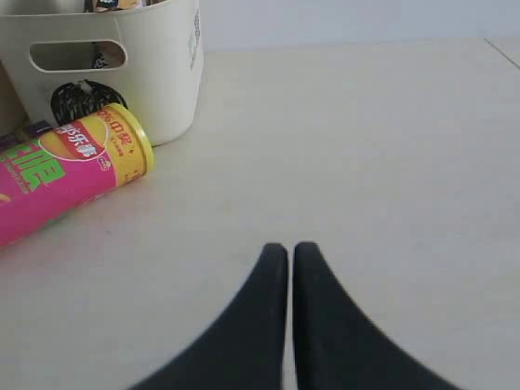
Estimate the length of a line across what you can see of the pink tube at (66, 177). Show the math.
Real size: about 6.2 cm
Edges: (45, 133), (80, 204)
Size in pixels = sqrt((80 - 45)^2 + (204 - 133)^2) = 79 px
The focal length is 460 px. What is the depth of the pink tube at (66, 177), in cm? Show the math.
Depth = focal length * real size / size in pixels = 460 * 6.2 / 79 = 36.1 cm
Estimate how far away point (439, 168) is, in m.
0.43
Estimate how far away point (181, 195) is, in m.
0.41
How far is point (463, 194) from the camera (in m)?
0.40
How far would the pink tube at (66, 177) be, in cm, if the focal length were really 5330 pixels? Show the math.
Depth = focal length * real size / size in pixels = 5330 * 6.2 / 79 = 418.3 cm
